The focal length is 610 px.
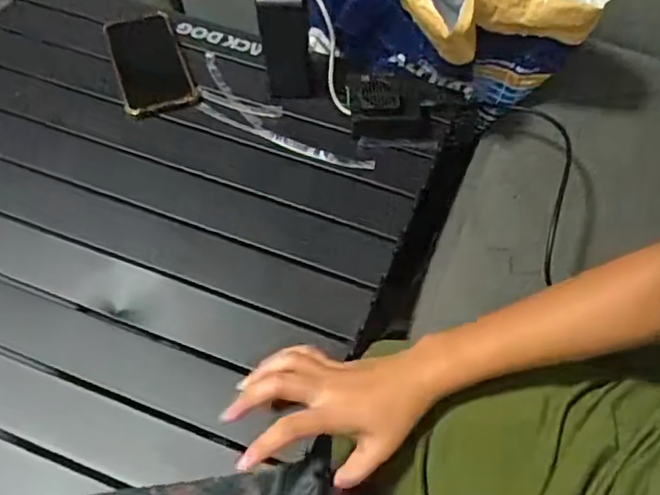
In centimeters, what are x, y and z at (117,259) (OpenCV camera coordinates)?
(-20.0, 1.1, 59.5)

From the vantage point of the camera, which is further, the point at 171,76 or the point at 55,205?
the point at 171,76

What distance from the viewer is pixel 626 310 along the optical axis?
1.395 ft

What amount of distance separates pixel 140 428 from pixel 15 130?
38.4 cm

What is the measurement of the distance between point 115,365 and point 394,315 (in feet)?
0.904

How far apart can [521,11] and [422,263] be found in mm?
286

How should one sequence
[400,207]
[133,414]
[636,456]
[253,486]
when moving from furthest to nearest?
[400,207] → [133,414] → [253,486] → [636,456]

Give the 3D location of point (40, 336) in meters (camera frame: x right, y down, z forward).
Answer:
(-0.251, 0.078, 0.555)

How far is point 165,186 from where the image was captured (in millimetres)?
644

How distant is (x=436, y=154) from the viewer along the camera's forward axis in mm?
653

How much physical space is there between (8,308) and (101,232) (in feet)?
0.342

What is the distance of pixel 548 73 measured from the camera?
2.334ft

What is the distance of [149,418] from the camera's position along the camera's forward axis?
0.510m

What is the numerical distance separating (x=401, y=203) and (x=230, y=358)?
0.762 ft

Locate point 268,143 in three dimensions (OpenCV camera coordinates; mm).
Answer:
(-65, -116, 676)

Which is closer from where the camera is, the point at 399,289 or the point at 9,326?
the point at 9,326

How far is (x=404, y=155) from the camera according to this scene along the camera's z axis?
663 mm

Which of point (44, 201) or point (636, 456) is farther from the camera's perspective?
point (44, 201)

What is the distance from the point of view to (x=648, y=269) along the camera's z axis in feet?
1.394

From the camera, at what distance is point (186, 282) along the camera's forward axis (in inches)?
22.87

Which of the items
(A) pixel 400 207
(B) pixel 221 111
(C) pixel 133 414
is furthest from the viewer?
(B) pixel 221 111

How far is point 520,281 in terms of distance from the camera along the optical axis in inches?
24.11

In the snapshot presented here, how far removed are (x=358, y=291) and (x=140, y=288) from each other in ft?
0.665
